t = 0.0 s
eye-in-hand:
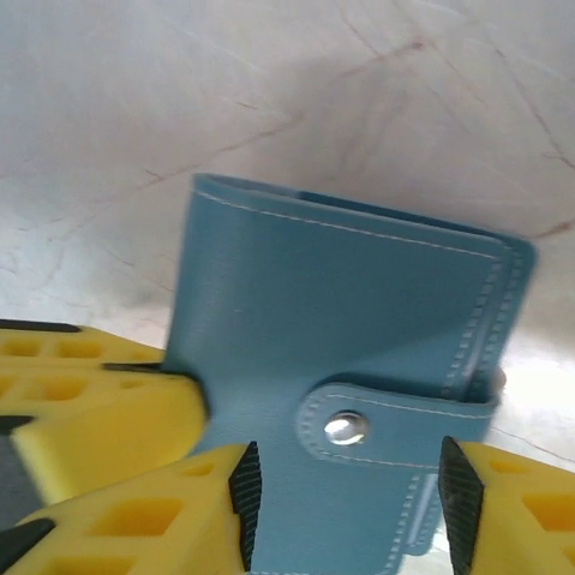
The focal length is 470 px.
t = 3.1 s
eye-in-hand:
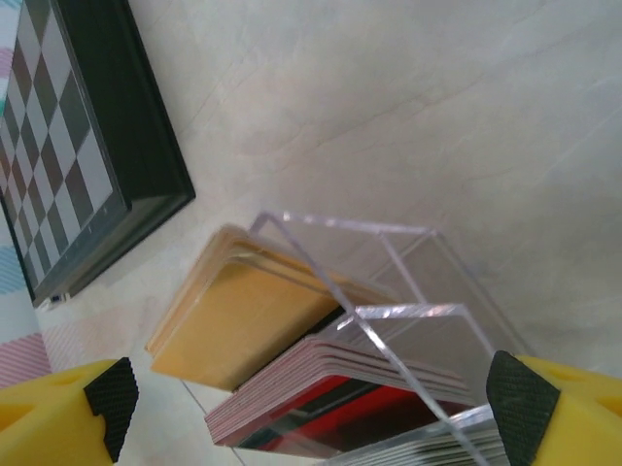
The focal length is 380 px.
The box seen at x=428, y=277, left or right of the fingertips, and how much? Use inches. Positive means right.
1.7

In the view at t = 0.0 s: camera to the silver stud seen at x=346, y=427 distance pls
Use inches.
4.4

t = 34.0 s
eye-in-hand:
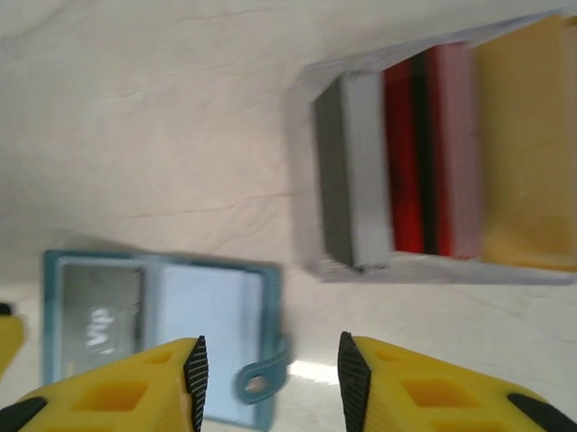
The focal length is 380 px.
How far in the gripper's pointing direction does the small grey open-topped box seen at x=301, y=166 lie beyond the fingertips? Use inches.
5.7

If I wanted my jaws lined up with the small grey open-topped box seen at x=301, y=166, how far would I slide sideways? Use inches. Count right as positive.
0.7

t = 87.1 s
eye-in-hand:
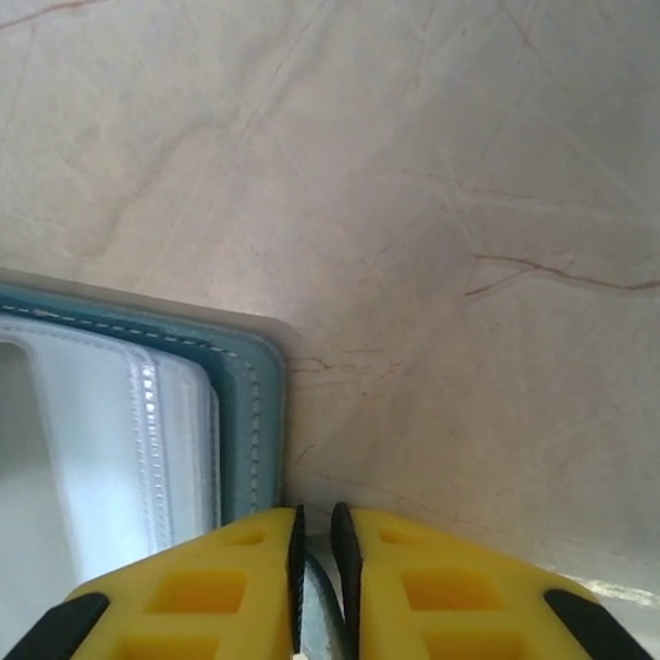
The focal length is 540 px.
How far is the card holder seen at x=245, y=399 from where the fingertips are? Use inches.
1.2

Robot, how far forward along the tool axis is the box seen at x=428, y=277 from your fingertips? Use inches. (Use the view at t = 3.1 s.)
2.0

